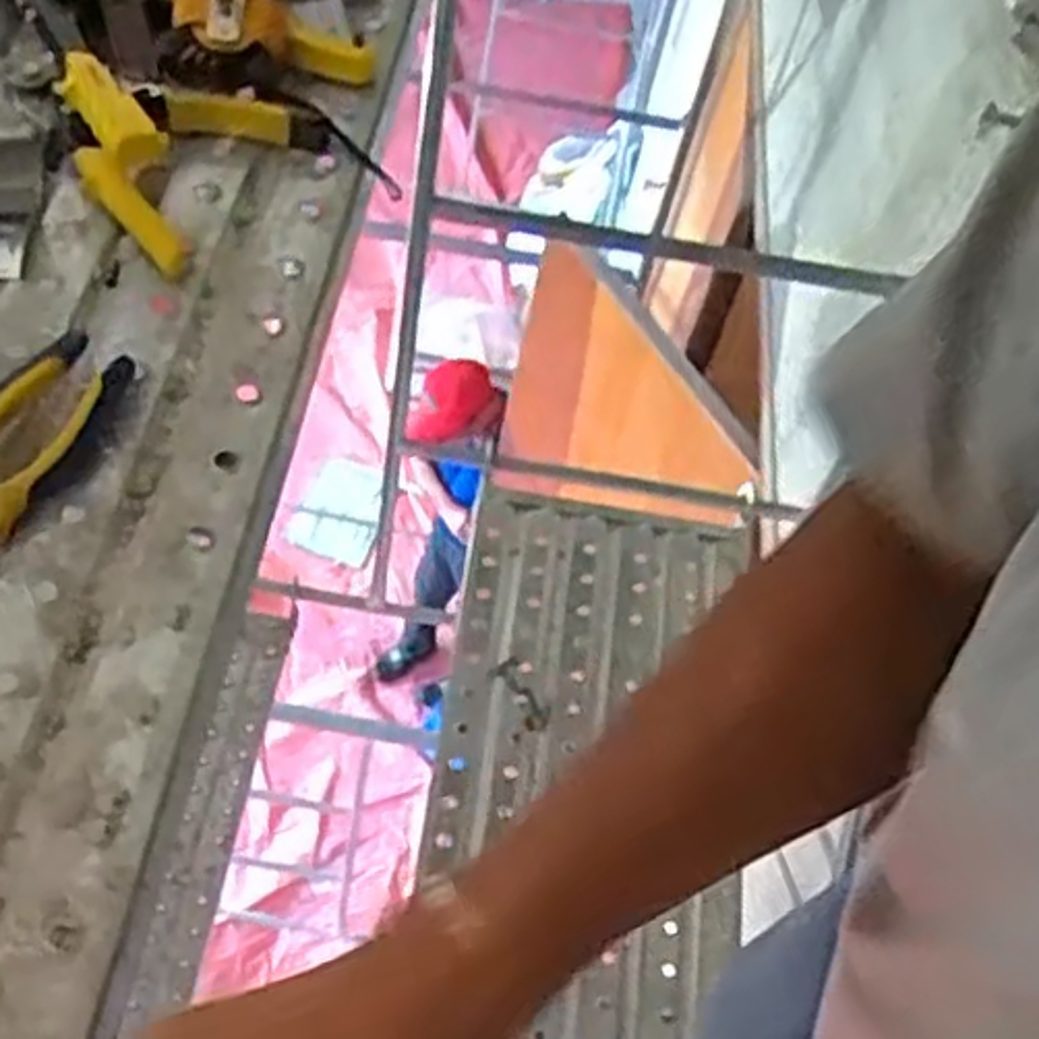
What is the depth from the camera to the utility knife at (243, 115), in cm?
82.0
